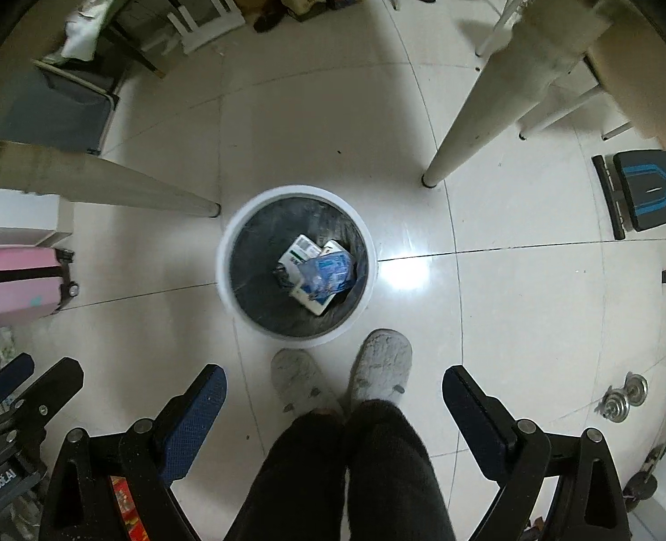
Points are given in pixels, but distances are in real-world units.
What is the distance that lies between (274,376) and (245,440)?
261 mm

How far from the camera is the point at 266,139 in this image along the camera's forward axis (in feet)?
2.10

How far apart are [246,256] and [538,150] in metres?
0.81

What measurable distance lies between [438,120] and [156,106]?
0.91 meters

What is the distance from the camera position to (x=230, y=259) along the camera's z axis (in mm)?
420

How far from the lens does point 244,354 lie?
0.65 m

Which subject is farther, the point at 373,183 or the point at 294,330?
the point at 373,183

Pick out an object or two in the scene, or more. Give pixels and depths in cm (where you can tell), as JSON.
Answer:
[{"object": "round white trash bin", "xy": [225, 260], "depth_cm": 40.7}, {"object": "pink suitcase", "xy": [18, 286]}, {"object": "crumpled blue wrapper", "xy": [328, 270], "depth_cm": 48.0}, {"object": "barcode", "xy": [304, 245], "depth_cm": 51.1}]

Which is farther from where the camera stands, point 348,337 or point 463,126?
point 348,337

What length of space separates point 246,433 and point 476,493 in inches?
30.67

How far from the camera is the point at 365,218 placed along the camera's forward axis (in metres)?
0.62

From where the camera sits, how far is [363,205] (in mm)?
618

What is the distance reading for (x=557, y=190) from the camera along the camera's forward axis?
21.91 inches

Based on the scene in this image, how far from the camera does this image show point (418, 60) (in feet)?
1.93

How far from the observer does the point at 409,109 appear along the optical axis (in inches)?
23.56

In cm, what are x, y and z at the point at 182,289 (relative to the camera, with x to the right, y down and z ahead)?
(-40.9, 4.7, 66.8)

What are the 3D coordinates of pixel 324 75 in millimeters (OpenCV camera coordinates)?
(-23, -541, 621)
